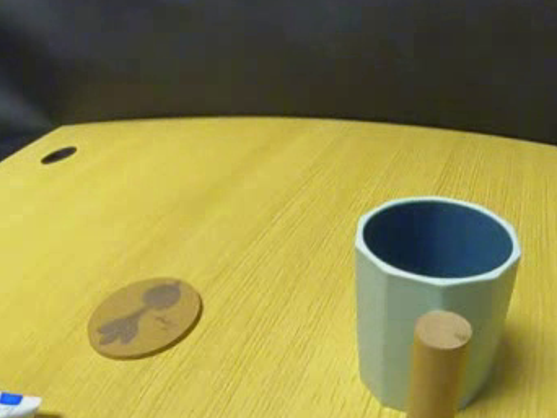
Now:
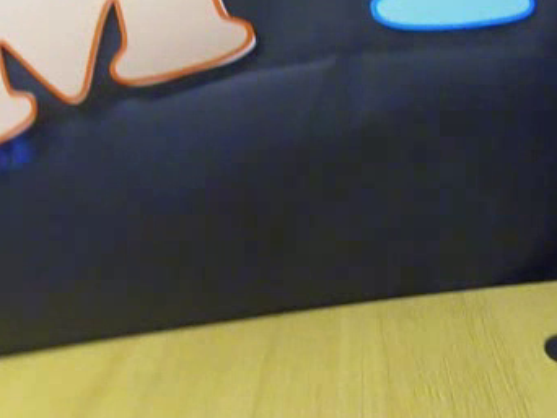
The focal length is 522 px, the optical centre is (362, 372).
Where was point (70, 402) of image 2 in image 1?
[238, 160]
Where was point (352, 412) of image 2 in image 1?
[538, 216]
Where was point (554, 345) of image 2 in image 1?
out of view
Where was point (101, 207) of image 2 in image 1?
out of view
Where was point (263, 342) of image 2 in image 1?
[450, 151]
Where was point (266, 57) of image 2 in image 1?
out of view
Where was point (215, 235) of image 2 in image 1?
[434, 49]
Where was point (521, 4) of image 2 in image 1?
out of view
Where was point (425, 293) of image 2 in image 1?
out of view
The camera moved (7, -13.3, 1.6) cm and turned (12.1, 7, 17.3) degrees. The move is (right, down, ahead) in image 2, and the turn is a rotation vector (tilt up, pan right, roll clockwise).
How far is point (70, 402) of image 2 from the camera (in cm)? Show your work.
In image 1: (238, 160)
Lens distortion: too large to triangulate
Depth by eye: about 52.7 cm
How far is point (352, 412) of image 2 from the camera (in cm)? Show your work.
In image 1: (538, 216)
Lens distortion: too large to triangulate
Depth by eye: about 44.7 cm
